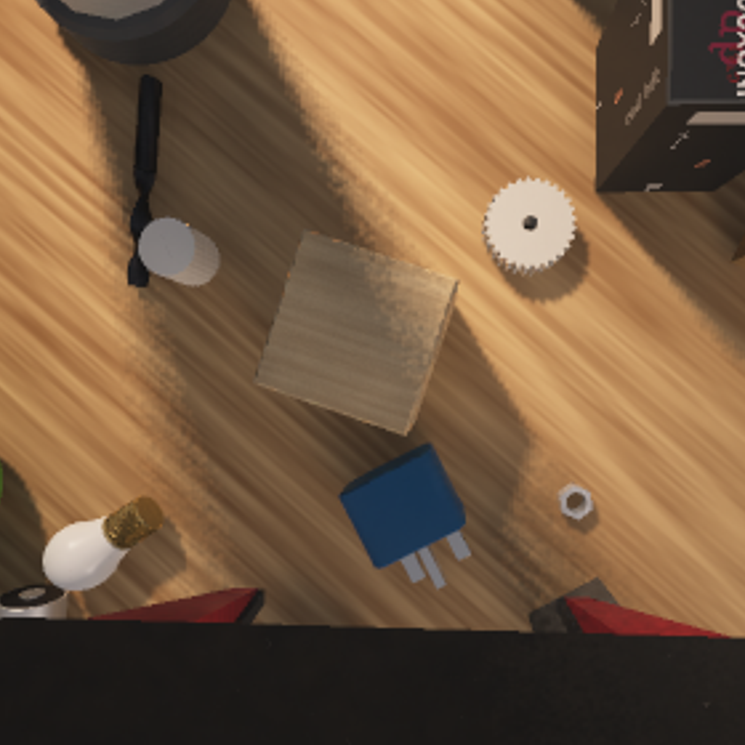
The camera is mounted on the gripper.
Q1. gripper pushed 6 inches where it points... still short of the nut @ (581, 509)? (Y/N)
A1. N

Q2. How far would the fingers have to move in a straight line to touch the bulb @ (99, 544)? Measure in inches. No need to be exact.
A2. 6 inches

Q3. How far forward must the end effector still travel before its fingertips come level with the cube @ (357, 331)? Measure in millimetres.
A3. 31 millimetres

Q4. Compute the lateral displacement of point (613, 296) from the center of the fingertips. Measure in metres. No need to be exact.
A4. 0.09 metres right

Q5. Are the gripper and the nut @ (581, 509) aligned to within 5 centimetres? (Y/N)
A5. N

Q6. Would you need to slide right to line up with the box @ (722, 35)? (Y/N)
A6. Y

